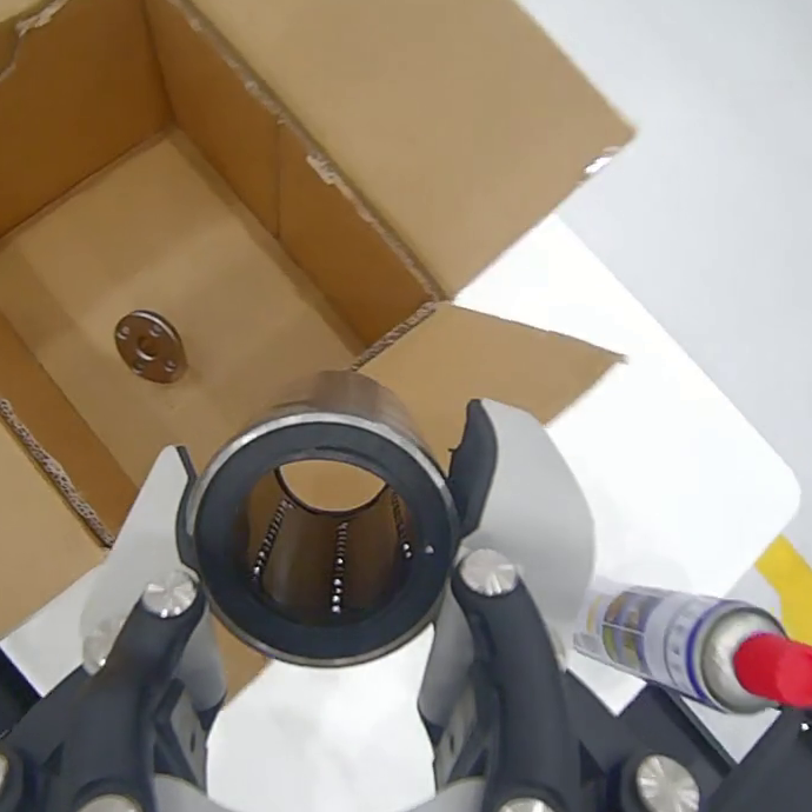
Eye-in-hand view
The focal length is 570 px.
**Question:** In the robot's view, is the small round metal flange narrower than 10 cm?
[1] Yes [2] No
**Answer:** 1

**Question:** Toward the red cap at <781, 672> in the image: is the small round metal flange moved up or down?
[1] up [2] down
**Answer:** 2

**Question:** With the small round metal flange as the reference, is the red cap at <781, 672> to its left or right in the image?
[1] left [2] right
**Answer:** 2

**Question:** Along the camera's depth axis, is the red cap at <781, 672> farther or closer than the small round metal flange?
[1] closer [2] farther
**Answer:** 1

